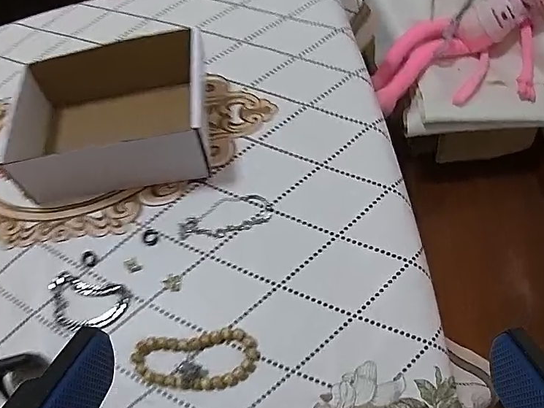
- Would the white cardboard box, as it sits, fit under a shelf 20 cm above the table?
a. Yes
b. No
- a. Yes
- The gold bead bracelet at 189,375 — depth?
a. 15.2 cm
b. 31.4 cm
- b. 31.4 cm
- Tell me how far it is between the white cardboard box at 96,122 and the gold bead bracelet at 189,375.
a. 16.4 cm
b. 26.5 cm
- b. 26.5 cm
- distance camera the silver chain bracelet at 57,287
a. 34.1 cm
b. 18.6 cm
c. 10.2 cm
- a. 34.1 cm
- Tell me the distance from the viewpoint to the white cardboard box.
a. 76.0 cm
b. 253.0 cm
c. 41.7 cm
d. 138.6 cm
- c. 41.7 cm
